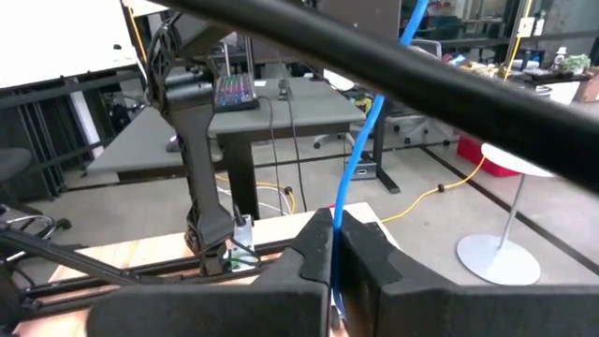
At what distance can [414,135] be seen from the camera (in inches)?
125.52

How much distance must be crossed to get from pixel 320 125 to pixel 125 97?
2.83 meters

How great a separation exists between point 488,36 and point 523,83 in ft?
6.00

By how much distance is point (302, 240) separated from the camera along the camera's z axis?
0.08m

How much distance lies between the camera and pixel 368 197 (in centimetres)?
225.9

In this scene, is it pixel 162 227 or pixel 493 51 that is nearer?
pixel 162 227

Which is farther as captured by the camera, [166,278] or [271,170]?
[271,170]

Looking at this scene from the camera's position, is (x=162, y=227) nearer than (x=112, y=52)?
Yes

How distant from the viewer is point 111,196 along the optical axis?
2.36m

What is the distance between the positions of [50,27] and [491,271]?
313.8cm

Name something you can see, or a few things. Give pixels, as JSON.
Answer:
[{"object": "wire", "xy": [339, 211]}]

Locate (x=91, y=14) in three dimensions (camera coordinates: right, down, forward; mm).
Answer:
(-1598, -1155, 2229)

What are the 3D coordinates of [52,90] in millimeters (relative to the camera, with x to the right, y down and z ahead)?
(-1813, -568, 2145)

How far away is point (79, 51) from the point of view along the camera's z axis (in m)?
2.22

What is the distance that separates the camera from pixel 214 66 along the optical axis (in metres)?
0.44

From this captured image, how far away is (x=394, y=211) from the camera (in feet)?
6.92

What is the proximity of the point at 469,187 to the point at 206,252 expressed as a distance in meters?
2.26

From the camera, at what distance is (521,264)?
1.59 metres
